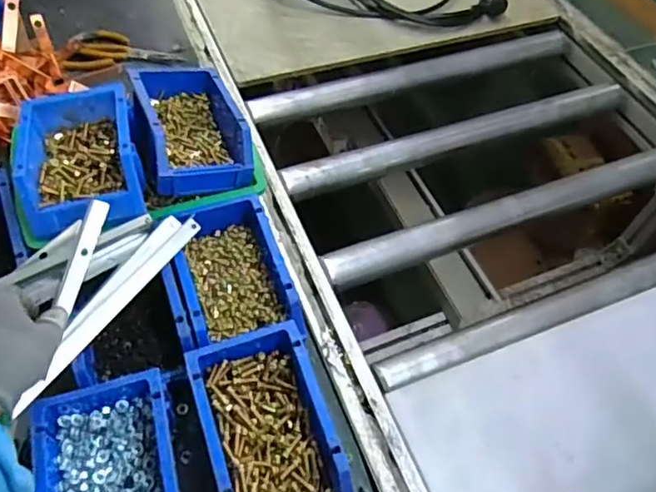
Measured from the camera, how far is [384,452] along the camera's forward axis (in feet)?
1.746

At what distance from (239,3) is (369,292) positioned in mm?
846

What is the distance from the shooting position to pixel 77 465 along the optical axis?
445 mm

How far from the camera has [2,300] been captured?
0.419 metres

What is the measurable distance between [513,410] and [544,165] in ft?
3.730

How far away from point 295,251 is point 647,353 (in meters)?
0.406

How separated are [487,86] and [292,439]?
5.819 feet

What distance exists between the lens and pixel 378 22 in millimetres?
950

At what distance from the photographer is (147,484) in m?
0.452

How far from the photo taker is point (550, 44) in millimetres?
990

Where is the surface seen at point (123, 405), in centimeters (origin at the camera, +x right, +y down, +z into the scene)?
(-17.4, 13.5, 47.6)

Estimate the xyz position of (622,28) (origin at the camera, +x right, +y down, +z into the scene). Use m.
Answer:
(0.545, -0.403, 1.009)

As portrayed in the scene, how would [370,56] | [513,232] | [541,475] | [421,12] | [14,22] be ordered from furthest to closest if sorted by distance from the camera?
1. [513,232]
2. [421,12]
3. [370,56]
4. [14,22]
5. [541,475]

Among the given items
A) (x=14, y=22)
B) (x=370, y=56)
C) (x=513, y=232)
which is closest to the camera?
(x=14, y=22)

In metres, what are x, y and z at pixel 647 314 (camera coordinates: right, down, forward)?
(0.368, 0.078, 0.639)

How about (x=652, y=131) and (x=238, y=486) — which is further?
(x=652, y=131)

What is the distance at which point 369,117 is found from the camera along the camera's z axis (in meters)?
1.131

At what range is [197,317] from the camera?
50.2 centimetres

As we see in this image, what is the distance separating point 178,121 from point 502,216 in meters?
0.429

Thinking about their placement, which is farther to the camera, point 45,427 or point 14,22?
point 14,22

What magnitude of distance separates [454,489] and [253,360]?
22.1 cm

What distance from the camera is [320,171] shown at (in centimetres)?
75.0
